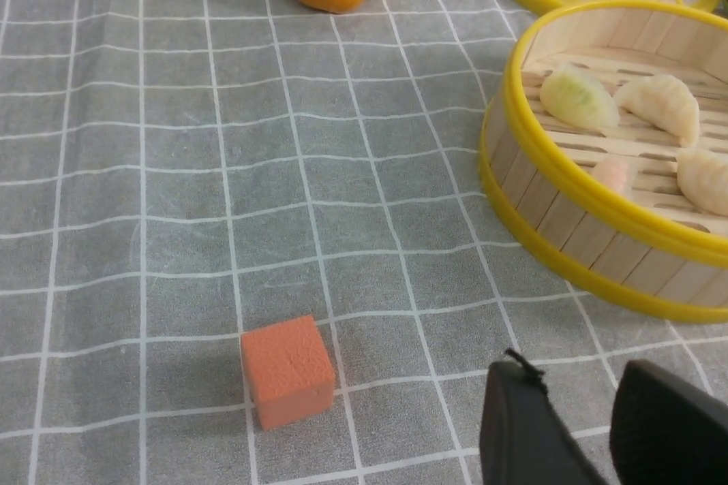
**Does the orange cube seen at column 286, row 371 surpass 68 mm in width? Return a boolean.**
false

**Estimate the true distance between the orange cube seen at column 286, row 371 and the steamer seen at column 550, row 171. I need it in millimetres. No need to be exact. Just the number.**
177

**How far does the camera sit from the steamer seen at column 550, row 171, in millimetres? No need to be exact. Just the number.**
330

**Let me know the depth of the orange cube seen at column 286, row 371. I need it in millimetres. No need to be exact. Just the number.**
274

